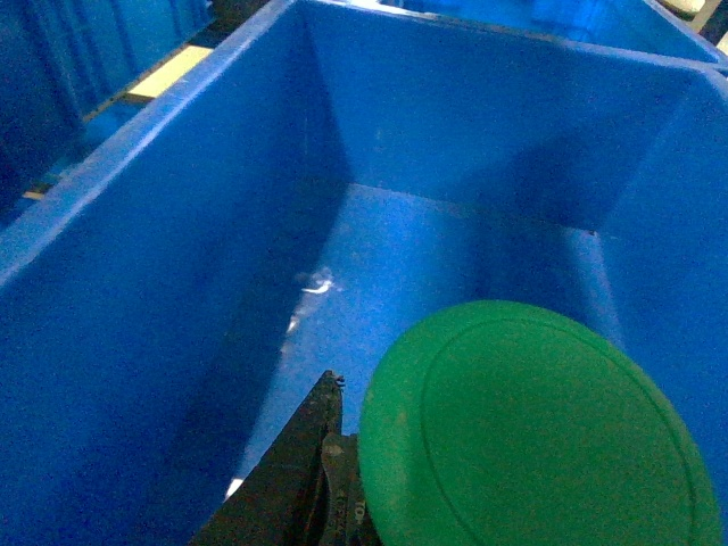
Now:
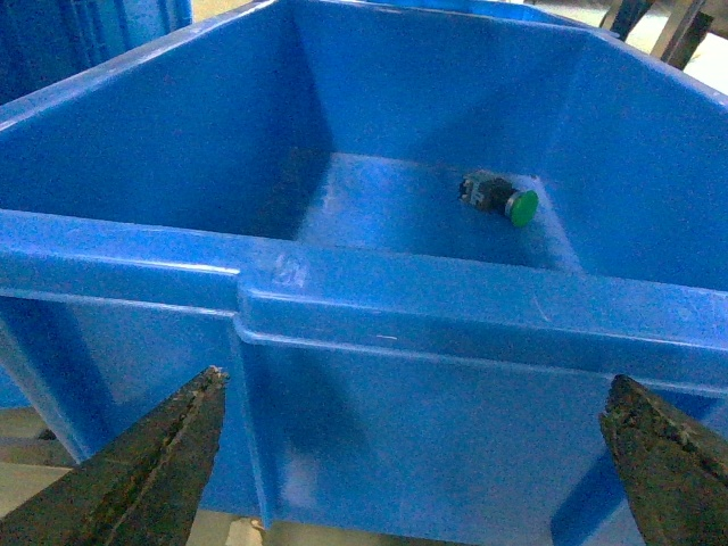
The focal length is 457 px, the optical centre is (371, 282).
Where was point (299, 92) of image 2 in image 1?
[312, 113]
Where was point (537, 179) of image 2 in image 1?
[595, 235]
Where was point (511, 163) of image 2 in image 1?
[566, 214]
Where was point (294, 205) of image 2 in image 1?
[293, 272]
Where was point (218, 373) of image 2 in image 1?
on the gripper
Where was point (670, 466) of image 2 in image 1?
on the gripper
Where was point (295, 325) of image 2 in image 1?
out of view
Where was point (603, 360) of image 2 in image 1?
out of view
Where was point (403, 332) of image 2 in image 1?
out of view
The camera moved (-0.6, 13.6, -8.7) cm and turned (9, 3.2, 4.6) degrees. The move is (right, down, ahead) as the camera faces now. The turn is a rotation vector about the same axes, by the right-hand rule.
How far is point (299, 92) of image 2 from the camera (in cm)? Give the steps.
Match in image 1: (312, 113)
Lens distortion: small
Corrected for the turn = (312, 113) rotated by (-9, -3.2, -4.6) degrees = (279, 196)
Shift in y = 196 - 92 = 104 px
Pixels from centre = 196 - 282 = -86 px
Depth = (focal length * move down - pixels from centre * move ahead) / shift = (457 * 13.6 - (-86) * (-8.7)) / 104 = (6215.2 - 748.2) / 104 = 5467 / 104 = 52.6 cm
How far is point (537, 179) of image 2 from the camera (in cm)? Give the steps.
Match in image 1: (595, 235)
Lens distortion: small
Corrected for the turn = (595, 235) rotated by (-9, -3.2, -4.6) degrees = (561, 291)
Shift in y = 291 - 179 = 112 px
Pixels from centre = 291 - 282 = 9 px
Depth = (focal length * move down - pixels from centre * move ahead) / shift = (457 * 13.6 - 9 * (-8.7)) / 112 = (6215.2 - (-78.3)) / 112 = 6293.5 / 112 = 56.2 cm
